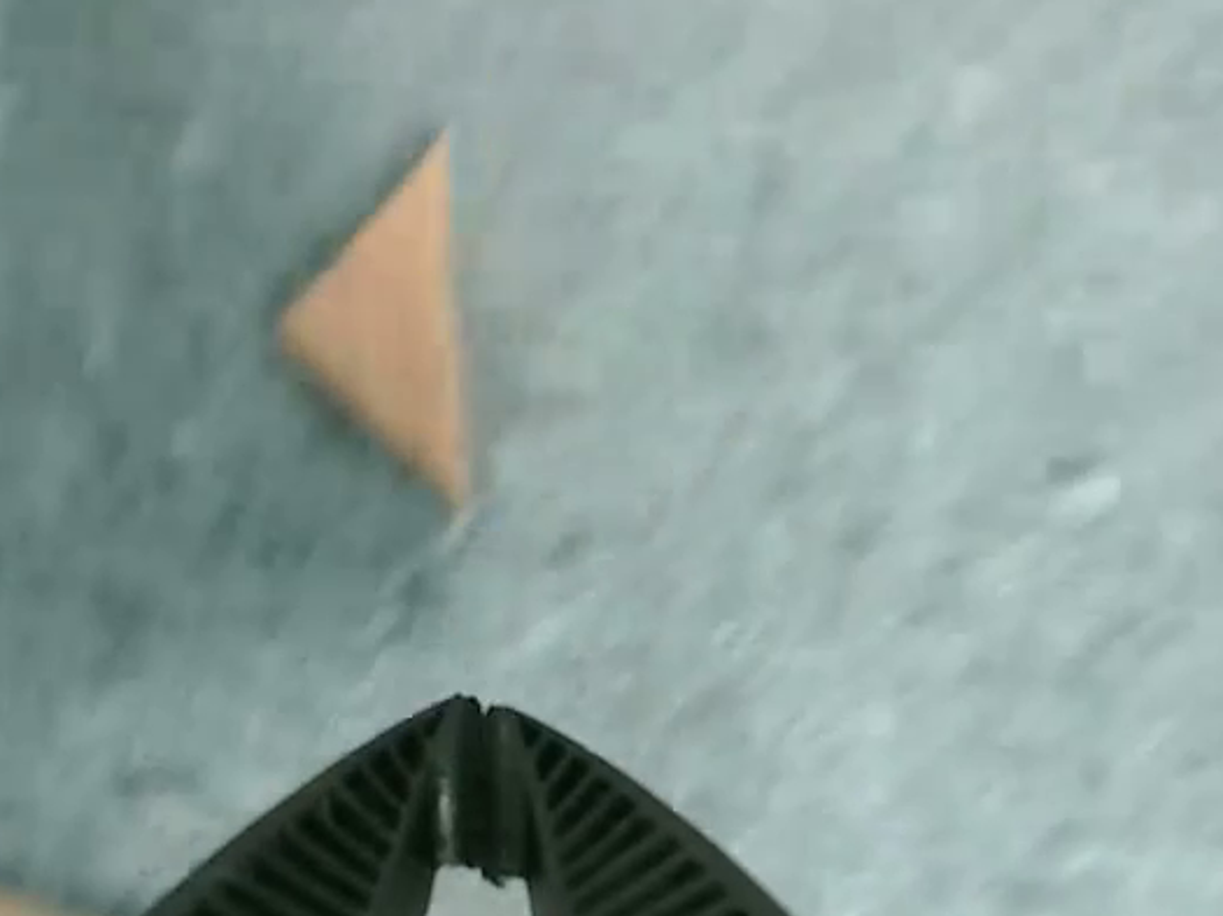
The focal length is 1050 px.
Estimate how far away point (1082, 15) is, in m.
0.16
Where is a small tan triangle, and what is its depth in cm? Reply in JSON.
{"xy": [390, 332], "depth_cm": 15.4}
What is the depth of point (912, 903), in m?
0.15
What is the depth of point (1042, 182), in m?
0.16
